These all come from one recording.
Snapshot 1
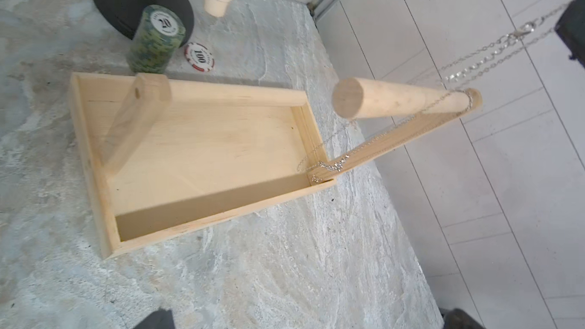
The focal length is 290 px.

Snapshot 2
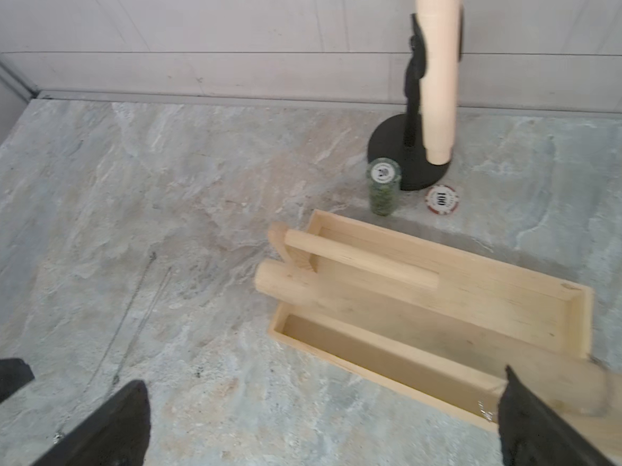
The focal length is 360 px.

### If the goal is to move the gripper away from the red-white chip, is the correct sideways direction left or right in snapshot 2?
left

